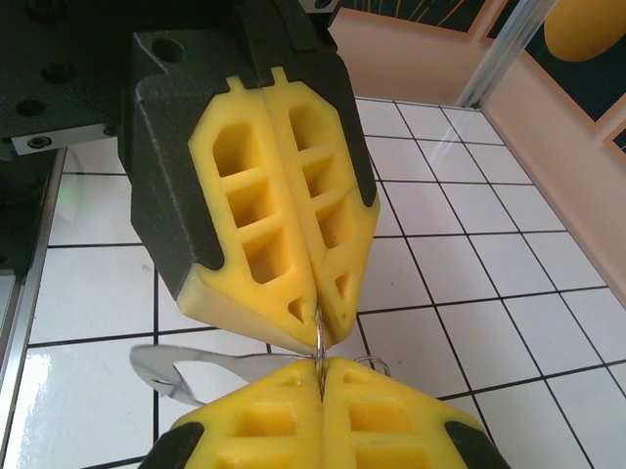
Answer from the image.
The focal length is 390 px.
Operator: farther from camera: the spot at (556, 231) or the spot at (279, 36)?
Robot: The spot at (556, 231).
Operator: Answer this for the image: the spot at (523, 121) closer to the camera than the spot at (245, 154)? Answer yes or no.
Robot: No.
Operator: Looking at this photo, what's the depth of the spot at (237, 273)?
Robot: About 7.9 cm.
